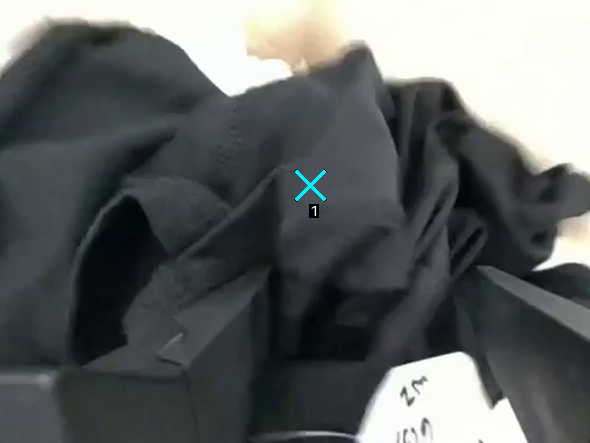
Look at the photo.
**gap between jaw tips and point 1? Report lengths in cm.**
about 3.6 centimetres

